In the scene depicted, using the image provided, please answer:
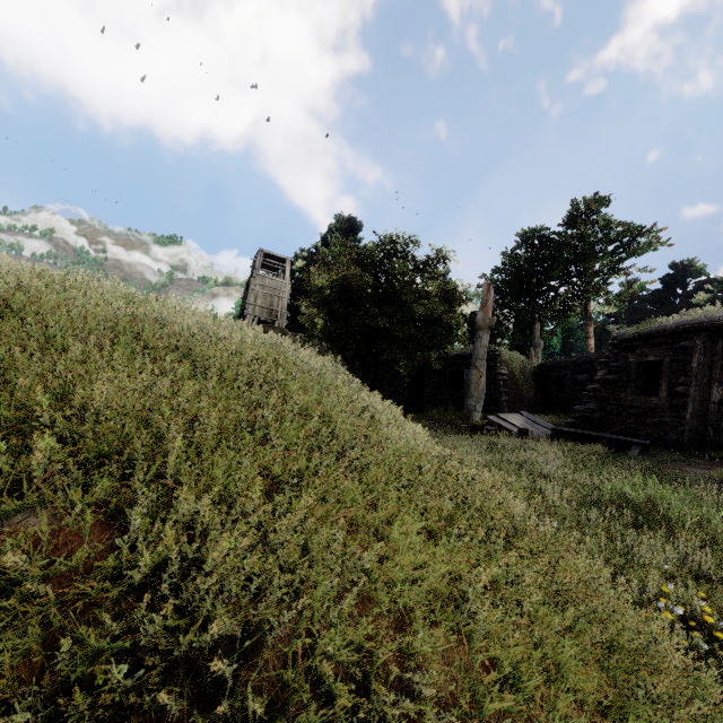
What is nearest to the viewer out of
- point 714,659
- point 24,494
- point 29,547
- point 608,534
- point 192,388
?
point 29,547

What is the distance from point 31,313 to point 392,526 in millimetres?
2136

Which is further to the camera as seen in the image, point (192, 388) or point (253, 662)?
point (192, 388)

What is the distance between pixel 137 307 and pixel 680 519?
5.65m

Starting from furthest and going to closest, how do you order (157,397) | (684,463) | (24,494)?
1. (684,463)
2. (157,397)
3. (24,494)

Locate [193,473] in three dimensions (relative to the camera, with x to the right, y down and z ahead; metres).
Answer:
(-0.60, 0.40, 1.29)

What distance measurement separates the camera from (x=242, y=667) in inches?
39.9

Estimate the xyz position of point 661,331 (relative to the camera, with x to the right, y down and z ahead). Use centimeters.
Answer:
(709, -71, 855)

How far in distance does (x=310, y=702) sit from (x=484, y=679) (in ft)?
1.93

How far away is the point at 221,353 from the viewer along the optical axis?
2.25m

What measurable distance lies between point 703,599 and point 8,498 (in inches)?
165

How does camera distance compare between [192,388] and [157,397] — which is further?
[192,388]

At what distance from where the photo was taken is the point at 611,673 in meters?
1.34

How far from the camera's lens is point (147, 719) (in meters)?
0.90

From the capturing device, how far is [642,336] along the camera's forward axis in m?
9.09

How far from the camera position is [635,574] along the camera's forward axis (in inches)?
111

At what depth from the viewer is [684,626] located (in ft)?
7.32

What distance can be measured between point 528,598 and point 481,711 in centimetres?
39

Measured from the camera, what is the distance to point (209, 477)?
136 cm

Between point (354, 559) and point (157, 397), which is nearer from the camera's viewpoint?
point (354, 559)

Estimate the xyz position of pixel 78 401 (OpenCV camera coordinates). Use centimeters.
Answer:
(-106, 15, 135)

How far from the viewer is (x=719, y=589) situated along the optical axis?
110 inches

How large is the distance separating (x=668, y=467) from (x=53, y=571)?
8.18 metres
